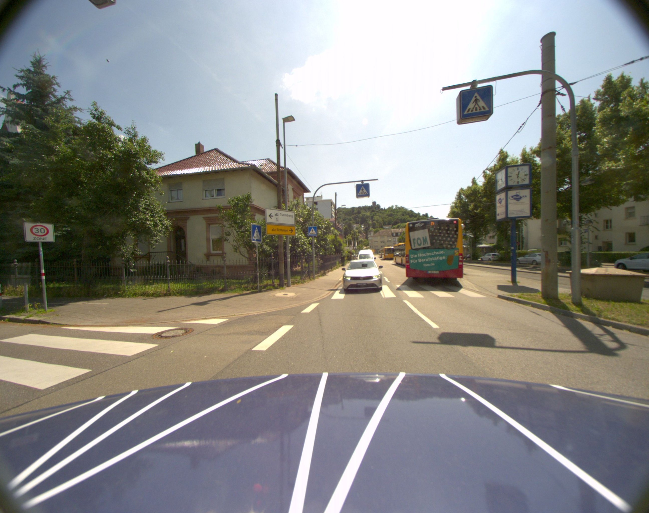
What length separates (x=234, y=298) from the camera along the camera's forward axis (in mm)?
9473

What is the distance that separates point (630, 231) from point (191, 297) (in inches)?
1749

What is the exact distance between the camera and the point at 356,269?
1289 centimetres

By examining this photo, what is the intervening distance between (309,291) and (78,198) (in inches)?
435

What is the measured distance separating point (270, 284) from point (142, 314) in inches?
209

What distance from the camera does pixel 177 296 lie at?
9488 millimetres

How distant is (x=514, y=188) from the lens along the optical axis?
10279 mm

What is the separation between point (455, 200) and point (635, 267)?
27.4 meters

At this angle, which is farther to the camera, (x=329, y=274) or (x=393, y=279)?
(x=329, y=274)

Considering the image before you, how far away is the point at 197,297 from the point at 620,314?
515 inches

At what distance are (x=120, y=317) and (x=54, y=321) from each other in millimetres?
1642

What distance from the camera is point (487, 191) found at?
31568mm

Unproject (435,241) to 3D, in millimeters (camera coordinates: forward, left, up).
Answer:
(10529, -5087, 802)

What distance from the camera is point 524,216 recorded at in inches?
404

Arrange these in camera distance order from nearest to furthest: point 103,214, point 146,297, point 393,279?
point 146,297
point 103,214
point 393,279

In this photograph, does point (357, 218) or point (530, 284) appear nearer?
point (530, 284)

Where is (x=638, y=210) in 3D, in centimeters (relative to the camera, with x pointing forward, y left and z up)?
(2552, -3496, 542)

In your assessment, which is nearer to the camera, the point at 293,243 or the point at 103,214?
the point at 103,214

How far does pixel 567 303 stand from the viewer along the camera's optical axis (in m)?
6.53

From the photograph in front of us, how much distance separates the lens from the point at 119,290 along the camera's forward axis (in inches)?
405

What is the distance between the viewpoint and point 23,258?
42.8 feet

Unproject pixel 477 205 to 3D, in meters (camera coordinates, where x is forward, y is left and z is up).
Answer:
(35.13, -23.41, 8.28)

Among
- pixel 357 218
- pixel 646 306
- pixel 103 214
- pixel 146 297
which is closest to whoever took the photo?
pixel 646 306
